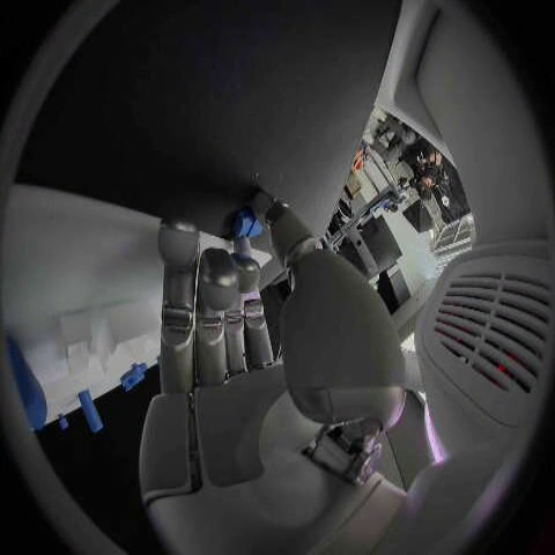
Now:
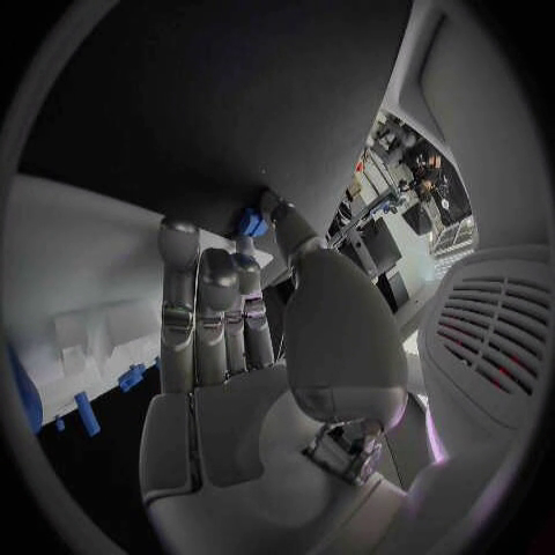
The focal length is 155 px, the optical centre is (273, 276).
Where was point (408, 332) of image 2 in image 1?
[408, 330]
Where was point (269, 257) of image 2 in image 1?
[268, 256]
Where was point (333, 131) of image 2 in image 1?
[325, 131]
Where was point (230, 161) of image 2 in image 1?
[223, 166]
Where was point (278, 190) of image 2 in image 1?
[271, 191]
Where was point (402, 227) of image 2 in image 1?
[403, 224]
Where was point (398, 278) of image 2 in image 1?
[399, 275]
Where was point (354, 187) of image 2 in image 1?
[355, 185]
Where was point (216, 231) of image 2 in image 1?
[213, 232]
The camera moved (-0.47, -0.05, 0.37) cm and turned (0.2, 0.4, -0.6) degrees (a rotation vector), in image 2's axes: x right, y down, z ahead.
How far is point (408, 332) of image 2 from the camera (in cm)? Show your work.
Same point in image 1: (408, 330)
Lens distortion: too large to triangulate
Estimated depth ≈ 168.9 cm
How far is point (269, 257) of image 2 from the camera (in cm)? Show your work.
Same point in image 1: (268, 256)
Lens distortion: small
Without the rotation = (268, 256) rotated by (-0.2, -0.4, 0.6) degrees = (267, 256)
Shift in x = 267 - 269 = -2 px, too small to triangulate
Estimated depth ≈ 27.3 cm
